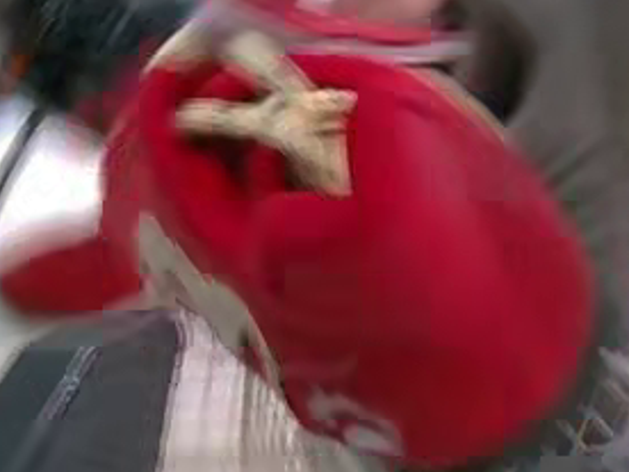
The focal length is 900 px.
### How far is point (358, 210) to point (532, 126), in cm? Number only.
18.6

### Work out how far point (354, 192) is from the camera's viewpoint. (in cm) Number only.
13.8

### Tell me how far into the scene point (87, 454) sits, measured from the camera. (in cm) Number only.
7.5

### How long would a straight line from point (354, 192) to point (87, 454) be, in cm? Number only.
7.2

